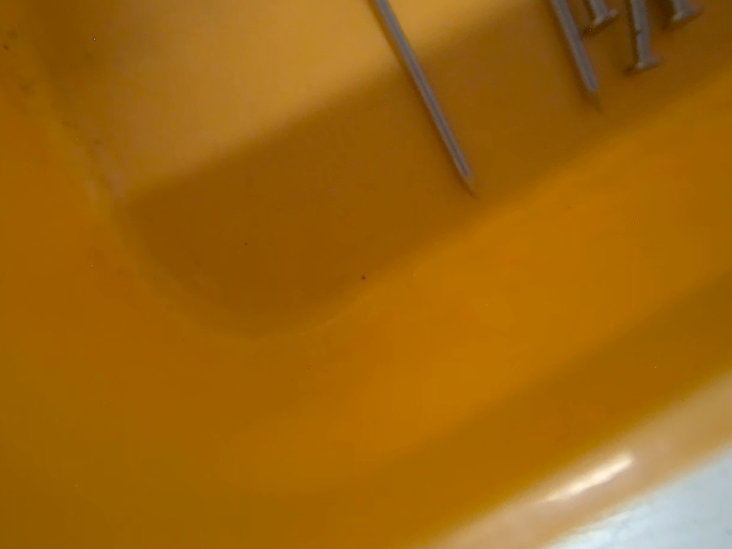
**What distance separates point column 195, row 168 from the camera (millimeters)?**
88mm, roughly.

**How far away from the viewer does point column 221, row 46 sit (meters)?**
That's 0.089m.

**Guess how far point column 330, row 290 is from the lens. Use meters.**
0.092m from the camera.

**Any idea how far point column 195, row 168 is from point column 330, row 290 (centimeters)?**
Looks like 4.0cm.

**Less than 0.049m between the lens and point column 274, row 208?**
no

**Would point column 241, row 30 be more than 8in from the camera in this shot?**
no

